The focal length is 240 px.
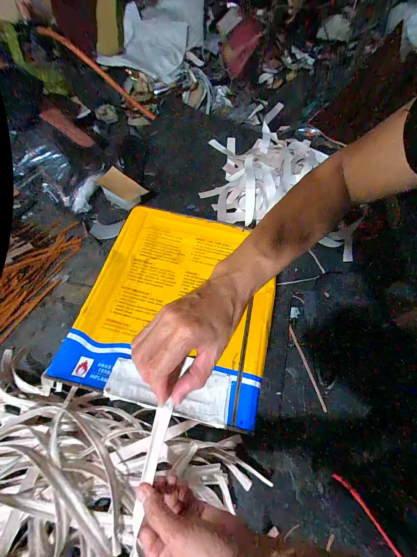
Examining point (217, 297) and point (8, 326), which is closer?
point (217, 297)

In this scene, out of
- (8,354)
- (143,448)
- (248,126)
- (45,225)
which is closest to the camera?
(143,448)

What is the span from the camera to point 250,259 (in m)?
0.272

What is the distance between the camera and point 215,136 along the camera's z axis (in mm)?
971

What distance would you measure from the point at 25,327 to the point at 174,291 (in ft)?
1.482

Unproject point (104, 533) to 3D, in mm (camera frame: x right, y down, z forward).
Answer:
(-128, 313, 289)

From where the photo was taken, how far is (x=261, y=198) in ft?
2.214

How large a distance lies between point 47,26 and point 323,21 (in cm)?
95.2

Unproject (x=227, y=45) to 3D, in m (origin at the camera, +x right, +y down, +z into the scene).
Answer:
(0.074, -0.918, 0.929)

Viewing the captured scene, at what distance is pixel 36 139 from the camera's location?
0.666m

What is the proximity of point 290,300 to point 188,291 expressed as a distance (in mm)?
344

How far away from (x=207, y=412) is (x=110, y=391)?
101 mm

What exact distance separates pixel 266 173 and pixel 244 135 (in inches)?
14.28

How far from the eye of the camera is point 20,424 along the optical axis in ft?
1.224

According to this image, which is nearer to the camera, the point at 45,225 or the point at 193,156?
the point at 45,225

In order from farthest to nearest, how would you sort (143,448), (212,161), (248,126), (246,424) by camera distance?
1. (248,126)
2. (212,161)
3. (143,448)
4. (246,424)

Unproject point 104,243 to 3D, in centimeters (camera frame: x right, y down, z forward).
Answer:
(-29.5, -10.0, 66.7)

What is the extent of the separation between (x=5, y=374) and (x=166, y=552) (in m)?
0.453

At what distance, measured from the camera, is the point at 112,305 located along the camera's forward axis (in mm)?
293

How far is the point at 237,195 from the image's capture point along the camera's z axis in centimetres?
72.1

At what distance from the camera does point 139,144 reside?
0.866m

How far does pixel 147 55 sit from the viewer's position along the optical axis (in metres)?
1.025

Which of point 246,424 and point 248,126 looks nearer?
point 246,424
